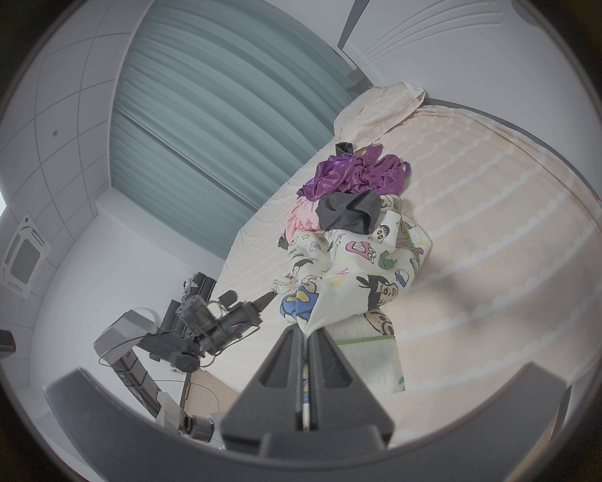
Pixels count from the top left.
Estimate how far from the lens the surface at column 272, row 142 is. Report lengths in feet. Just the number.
4.6
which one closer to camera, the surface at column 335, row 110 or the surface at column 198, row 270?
surface at column 335, row 110
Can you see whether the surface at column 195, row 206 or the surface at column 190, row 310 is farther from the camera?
surface at column 195, row 206
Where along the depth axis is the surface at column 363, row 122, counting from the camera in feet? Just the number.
1.8
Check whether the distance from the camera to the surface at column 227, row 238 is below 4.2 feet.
No.
